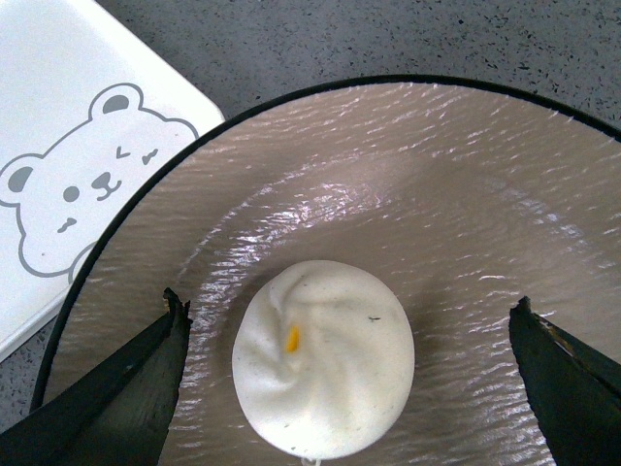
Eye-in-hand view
### the move, not forward, that aims the claw at the plate located at (473, 193)? I need it in cm.
5.2 to the right and 1.2 up

### fingertips to the plate located at (473, 193), forward component along the approach axis only? I need it in cm. Leave out the unit.
5.5

